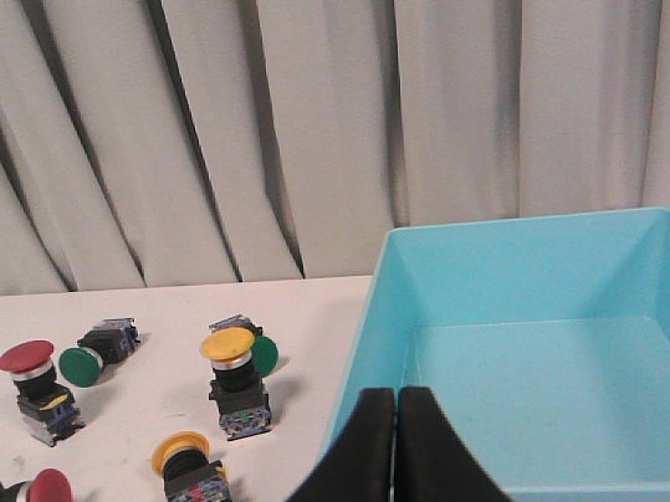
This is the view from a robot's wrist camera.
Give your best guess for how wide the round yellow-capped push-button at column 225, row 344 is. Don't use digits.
Thirty-eight millimetres.
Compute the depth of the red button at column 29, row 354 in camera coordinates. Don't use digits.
Four hundred eighty-three millimetres.
